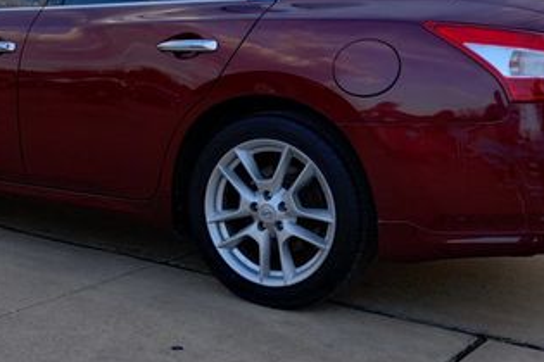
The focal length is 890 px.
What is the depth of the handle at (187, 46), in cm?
304.3
